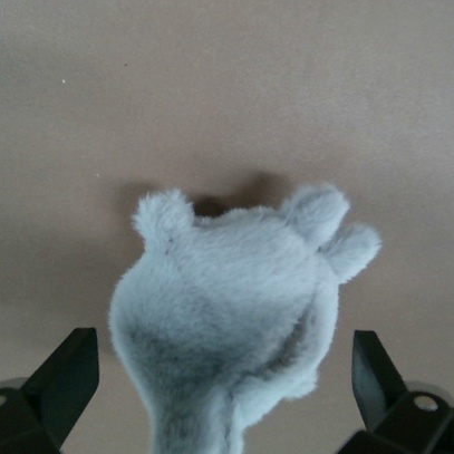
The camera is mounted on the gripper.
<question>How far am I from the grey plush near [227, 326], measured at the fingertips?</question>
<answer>1.0 inches.</answer>
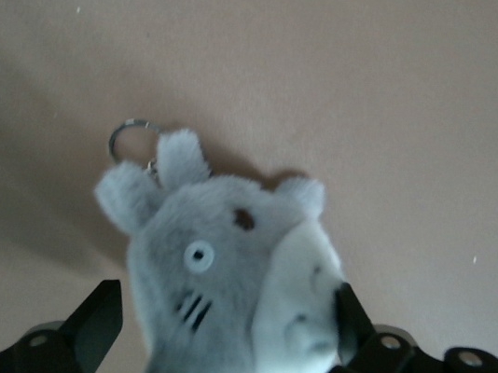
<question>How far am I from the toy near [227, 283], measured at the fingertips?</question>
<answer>1.5 inches.</answer>
